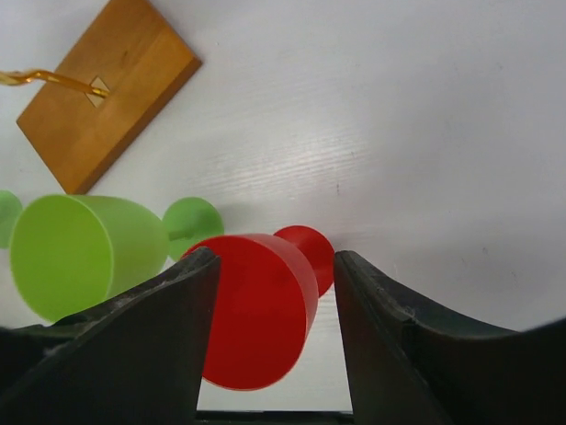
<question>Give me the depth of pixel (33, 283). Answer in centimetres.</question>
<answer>Somewhere near 23.6 centimetres.</answer>
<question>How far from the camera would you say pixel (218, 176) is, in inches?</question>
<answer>Its depth is about 14.6 inches.</answer>
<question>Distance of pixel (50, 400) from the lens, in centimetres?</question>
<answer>Maybe 4.3 centimetres.</answer>
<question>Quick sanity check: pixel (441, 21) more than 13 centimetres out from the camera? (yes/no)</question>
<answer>yes</answer>
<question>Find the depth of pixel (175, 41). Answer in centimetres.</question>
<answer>Somewhere near 35.9 centimetres.</answer>
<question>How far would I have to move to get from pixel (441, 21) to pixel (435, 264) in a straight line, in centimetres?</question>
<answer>21.2 centimetres or so.</answer>
